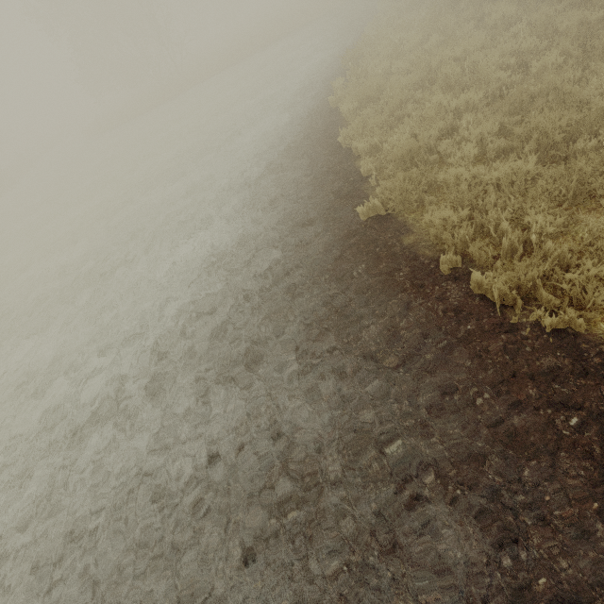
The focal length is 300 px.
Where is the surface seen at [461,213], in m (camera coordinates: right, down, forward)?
(2.17, -1.20, 4.10)

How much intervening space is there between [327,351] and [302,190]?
182 inches

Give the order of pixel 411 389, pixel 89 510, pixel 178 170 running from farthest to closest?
pixel 178 170 → pixel 89 510 → pixel 411 389

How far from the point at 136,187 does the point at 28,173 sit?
33982mm

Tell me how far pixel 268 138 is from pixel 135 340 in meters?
8.27

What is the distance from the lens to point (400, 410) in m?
3.34

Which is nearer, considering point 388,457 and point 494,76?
point 388,457

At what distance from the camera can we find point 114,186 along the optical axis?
16.1 m

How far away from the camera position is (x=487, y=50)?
23.4ft

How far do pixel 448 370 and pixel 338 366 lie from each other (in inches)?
51.7

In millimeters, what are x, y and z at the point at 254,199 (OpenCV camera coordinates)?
(-1277, -2744, 8094)

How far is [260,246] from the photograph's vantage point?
653 centimetres

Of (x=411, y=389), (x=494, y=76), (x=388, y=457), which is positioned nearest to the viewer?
(x=388, y=457)

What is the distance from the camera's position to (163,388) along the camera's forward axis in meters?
5.06

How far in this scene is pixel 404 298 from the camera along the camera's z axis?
13.8 feet

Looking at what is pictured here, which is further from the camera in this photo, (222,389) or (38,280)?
(38,280)

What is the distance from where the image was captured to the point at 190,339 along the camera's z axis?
5566mm

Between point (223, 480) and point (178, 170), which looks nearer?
point (223, 480)

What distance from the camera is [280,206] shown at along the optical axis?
7.27 m

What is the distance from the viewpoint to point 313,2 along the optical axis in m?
26.3

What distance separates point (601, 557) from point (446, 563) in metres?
1.07

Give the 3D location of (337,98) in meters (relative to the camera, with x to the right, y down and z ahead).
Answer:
(1.14, -6.52, 9.69)
